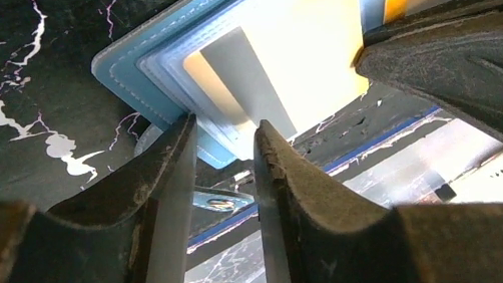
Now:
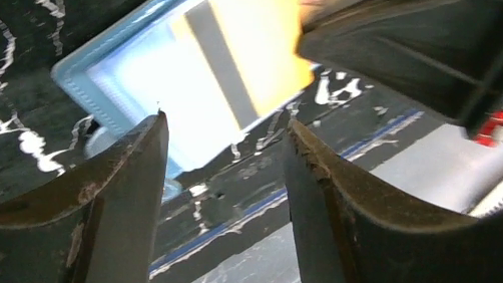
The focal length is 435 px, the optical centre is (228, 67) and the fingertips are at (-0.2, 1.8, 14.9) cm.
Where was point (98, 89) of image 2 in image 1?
[152, 84]
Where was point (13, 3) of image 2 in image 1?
out of view
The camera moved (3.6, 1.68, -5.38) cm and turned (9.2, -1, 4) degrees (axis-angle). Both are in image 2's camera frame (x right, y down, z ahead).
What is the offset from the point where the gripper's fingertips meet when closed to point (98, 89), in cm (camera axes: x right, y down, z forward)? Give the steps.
Match in image 1: (152, 84)
Lens distortion: small
Without the rotation = (152, 84) rotated by (-9.2, 1, -4) degrees = (162, 160)
Parallax in y = 160 - 89 = 71 px
Pixels from centre = 160 - 67 = 93 px
Depth = (focal length * move down - pixels from centre * move ahead) / parallax = (435 * 1.68 - 93 * (-5.38)) / 71 = (730.8 - (-500.34)) / 71 = 1231.14 / 71 = 17.3 cm
Right of the camera = (x - centre x) * depth / focal length = (98 - 228) * 17.3 / 435 = -5.2 cm
Down from the camera = (y - centre y) * depth / focal length = (89 - 67) * 17.3 / 435 = 0.9 cm
Offset = (right, down, depth) - fingertips = (-5.2, 0.9, 17.3) - (-0.2, 1.8, 14.9) = (-5.0, -0.9, 2.4) cm
Between the fingers? no
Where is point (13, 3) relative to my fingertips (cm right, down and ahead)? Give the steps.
Match in image 1: out of view, so can't triangulate
Depth: about 14.2 cm
Right of the camera = (x - centre x) * depth / focal length = (13 - 228) * 14.2 / 435 = -7.0 cm
Down from the camera = (y - centre y) * depth / focal length = (3 - 67) * 14.2 / 435 = -2.1 cm
Offset = (right, down, depth) - fingertips = (-7.0, -2.1, 14.2) - (-0.2, 1.8, 14.9) = (-6.8, -3.9, -0.7) cm
Between the fingers? no
